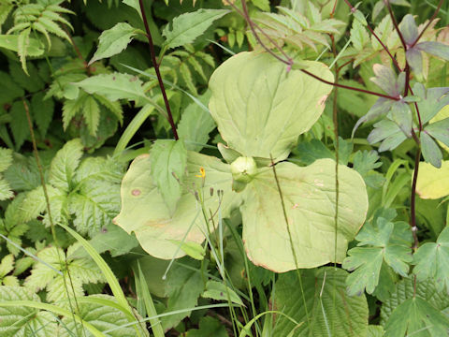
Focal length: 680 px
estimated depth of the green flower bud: 47.4 cm
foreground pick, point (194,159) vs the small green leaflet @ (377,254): the small green leaflet @ (377,254)
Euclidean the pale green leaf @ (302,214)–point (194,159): 8.9 cm
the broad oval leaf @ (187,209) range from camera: 46.9 cm
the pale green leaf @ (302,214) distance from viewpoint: 45.5 cm
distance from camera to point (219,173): 48.7 cm
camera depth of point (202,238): 45.8 cm
